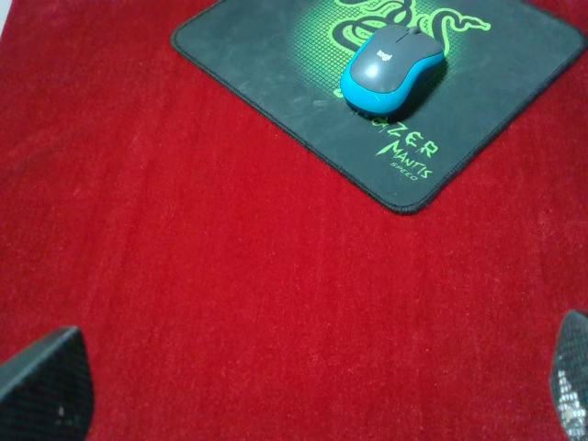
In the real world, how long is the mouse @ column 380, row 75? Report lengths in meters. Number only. 0.083
